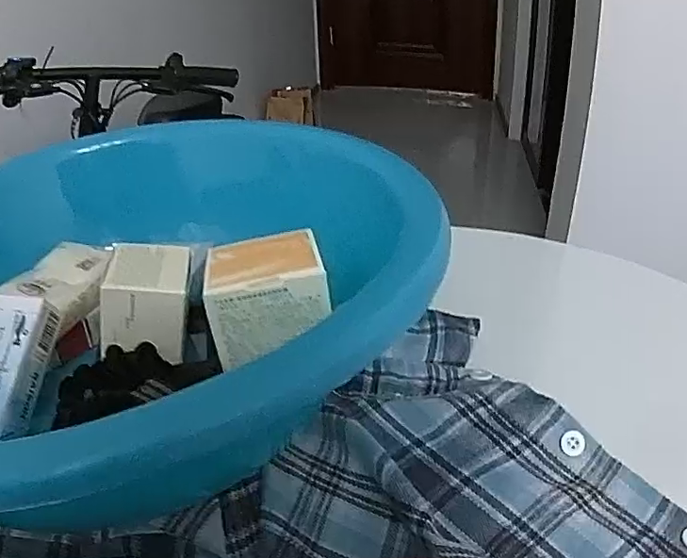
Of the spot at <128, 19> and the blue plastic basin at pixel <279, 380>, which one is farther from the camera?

The farther one is the spot at <128, 19>.

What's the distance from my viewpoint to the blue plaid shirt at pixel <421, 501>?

8.4 inches from the camera.

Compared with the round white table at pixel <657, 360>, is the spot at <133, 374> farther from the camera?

No

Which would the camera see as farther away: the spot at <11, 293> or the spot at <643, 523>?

The spot at <11, 293> lies farther out.

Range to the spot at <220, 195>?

That's 15.8 inches.

